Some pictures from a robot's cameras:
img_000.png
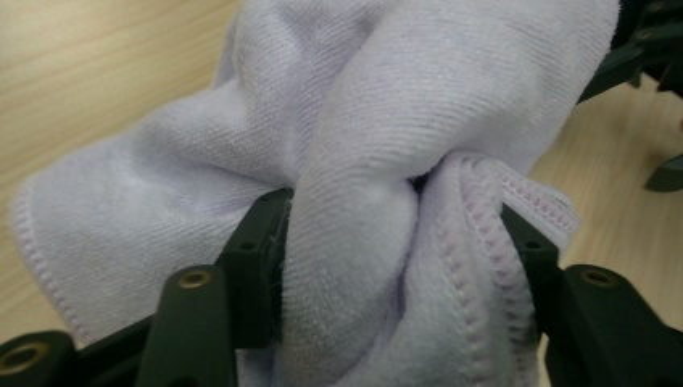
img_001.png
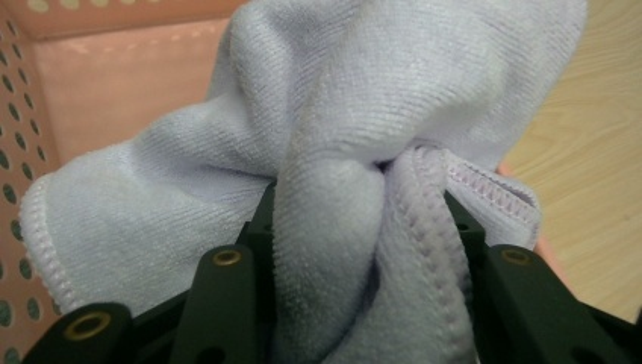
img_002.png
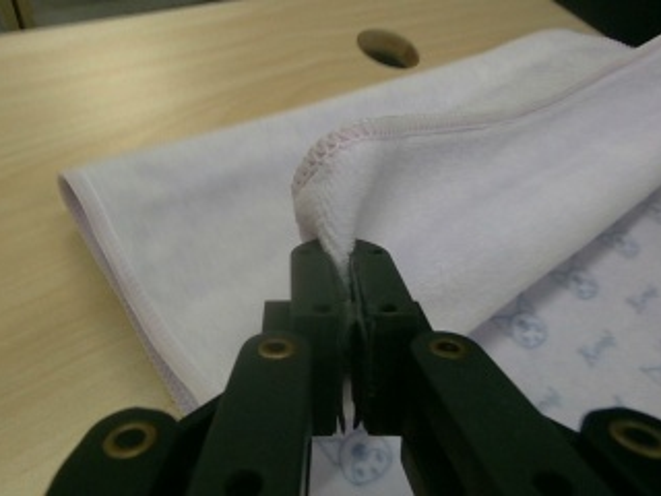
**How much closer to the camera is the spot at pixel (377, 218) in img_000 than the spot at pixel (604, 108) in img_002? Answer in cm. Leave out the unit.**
13.8

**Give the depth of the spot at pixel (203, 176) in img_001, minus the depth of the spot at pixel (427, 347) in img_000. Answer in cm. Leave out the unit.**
3.3

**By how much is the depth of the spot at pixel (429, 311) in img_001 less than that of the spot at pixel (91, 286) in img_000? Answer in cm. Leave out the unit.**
3.1

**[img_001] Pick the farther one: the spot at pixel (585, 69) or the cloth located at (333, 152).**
spot at pixel (585, 69)

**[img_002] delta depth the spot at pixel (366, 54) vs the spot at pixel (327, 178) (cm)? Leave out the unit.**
20.6

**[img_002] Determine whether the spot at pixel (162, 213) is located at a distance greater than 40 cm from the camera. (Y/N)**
N

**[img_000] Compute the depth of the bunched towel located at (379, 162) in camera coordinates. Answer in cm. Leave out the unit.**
7.2

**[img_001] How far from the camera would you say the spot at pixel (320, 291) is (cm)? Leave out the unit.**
7.1

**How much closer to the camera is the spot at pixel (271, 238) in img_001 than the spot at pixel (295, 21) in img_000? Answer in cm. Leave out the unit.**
2.0

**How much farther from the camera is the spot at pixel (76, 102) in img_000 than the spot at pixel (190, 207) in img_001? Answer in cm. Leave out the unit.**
8.8

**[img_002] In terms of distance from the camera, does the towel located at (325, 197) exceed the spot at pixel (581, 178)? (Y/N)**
N

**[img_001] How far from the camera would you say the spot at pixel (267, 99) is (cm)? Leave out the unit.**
9.2

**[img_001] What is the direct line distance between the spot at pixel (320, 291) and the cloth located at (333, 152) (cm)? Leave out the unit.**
3.0

